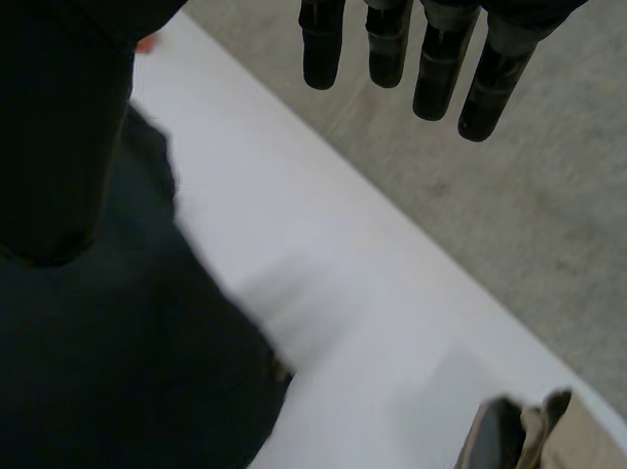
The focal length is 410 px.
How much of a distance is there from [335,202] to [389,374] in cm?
25.9

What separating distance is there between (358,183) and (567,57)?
0.33 m

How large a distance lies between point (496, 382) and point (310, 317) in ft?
0.84

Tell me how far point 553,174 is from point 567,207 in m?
0.05

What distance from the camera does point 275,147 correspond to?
589mm

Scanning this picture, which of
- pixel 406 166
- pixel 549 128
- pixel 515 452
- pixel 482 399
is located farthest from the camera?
pixel 406 166

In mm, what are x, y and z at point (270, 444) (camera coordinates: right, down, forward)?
(-29, 141, 270)

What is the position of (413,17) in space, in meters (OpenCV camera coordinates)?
(0.148, -0.320, 0.593)

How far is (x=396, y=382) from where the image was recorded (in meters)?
0.38

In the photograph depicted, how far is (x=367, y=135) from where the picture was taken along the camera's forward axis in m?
0.68

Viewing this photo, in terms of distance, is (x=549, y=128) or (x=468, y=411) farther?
(x=549, y=128)

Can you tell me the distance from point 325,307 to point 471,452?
7.08 inches

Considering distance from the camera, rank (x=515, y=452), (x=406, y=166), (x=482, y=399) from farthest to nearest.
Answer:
1. (x=406, y=166)
2. (x=482, y=399)
3. (x=515, y=452)

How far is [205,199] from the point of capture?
1.351 ft

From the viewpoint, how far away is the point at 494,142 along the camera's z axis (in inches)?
23.03

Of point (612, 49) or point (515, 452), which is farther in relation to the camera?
point (612, 49)

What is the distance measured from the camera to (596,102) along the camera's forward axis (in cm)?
51.4

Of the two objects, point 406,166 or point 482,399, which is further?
point 406,166

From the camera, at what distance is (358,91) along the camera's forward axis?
66.7 cm

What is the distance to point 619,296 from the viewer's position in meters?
0.56

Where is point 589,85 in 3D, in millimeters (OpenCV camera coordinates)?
(349, -189, 513)

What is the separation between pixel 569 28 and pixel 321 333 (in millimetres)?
490

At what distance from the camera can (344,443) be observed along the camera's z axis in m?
0.30
